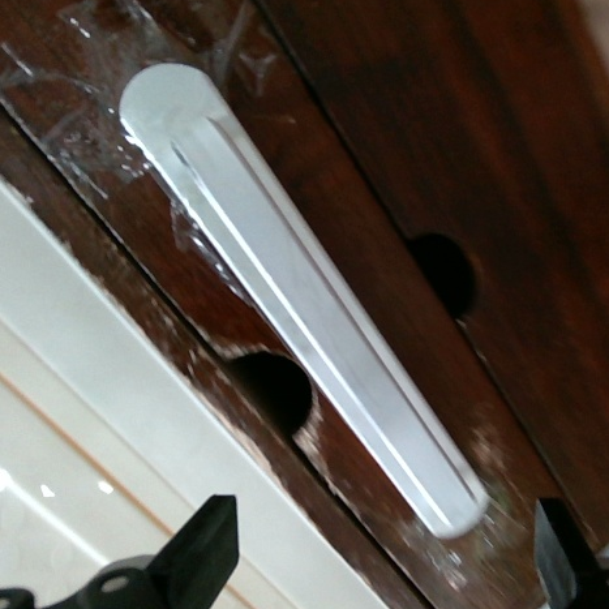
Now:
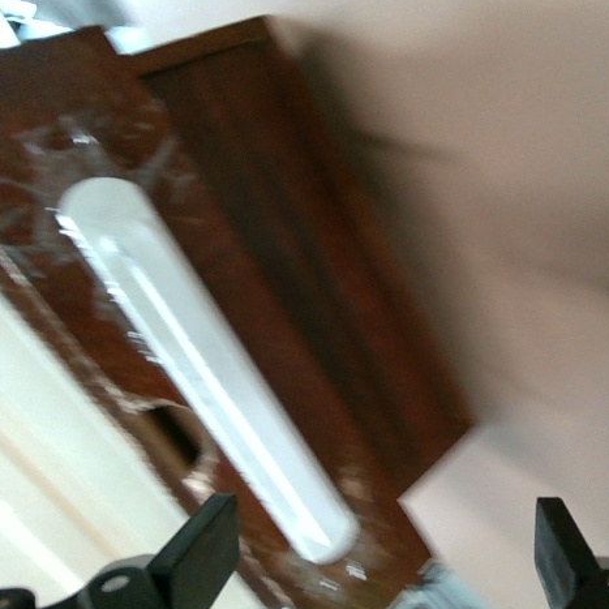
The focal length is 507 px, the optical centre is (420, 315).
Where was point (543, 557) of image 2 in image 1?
on the gripper
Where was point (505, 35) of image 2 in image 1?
out of view
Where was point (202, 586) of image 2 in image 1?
on the gripper
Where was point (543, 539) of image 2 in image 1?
on the gripper
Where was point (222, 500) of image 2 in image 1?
on the gripper
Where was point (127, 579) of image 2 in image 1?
on the gripper
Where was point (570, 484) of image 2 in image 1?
out of view
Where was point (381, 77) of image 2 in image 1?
out of view
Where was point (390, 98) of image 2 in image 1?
out of view
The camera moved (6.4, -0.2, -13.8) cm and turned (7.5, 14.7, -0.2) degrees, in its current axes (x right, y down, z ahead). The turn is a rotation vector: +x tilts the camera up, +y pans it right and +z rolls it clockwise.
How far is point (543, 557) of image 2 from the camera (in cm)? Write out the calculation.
Match in image 1: it moves with the camera, so can't triangulate
Depth ≈ 13.9 cm
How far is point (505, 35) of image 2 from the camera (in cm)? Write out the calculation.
Match in image 1: out of view, so can't triangulate
Depth ≈ 21.0 cm
